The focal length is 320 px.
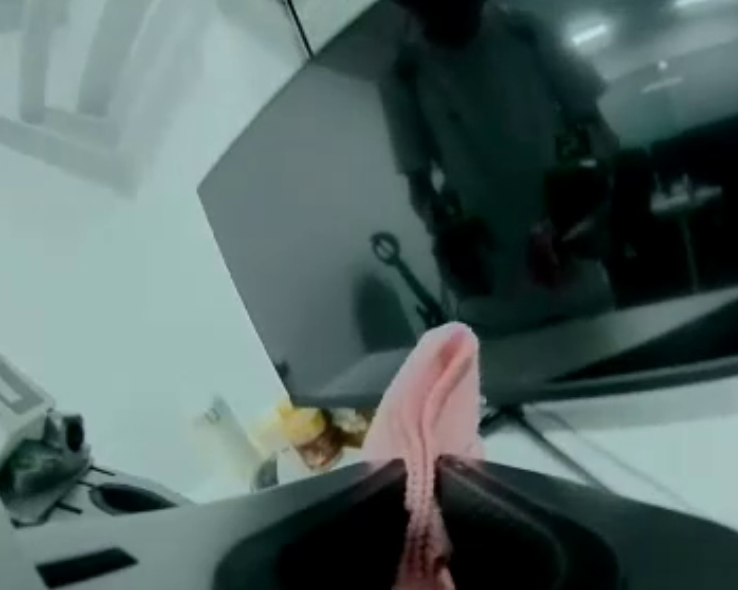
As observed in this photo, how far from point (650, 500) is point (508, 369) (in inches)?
7.14

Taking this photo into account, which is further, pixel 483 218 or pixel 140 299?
pixel 140 299

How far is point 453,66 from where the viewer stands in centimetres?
19.6

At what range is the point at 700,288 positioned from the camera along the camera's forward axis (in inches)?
5.70

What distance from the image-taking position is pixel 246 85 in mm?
569

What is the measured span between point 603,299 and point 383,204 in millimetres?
193

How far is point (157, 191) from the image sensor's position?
87.9 cm

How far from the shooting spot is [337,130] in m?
0.273

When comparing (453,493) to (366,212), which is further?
(366,212)

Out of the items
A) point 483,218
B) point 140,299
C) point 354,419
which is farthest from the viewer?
point 140,299

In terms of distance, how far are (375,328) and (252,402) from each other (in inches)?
21.11

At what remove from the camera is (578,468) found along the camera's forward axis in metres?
0.254

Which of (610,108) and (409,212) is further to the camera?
(409,212)

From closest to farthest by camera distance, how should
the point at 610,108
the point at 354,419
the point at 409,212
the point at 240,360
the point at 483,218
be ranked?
the point at 610,108, the point at 483,218, the point at 409,212, the point at 354,419, the point at 240,360

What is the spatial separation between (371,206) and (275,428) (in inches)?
19.51

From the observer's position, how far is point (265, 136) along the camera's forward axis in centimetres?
33.0

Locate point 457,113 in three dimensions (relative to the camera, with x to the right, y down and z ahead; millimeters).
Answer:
(60, -132, 207)

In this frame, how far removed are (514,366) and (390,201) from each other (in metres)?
0.179

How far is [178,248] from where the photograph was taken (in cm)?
82.4

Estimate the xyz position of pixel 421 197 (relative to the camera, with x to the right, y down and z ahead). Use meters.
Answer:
(0.041, -0.079, 0.249)

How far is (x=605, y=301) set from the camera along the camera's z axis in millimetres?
190

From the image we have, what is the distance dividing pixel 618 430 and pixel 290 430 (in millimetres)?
452

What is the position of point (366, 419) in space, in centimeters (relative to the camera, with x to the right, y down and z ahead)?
(-0.6, 19.1, 47.4)
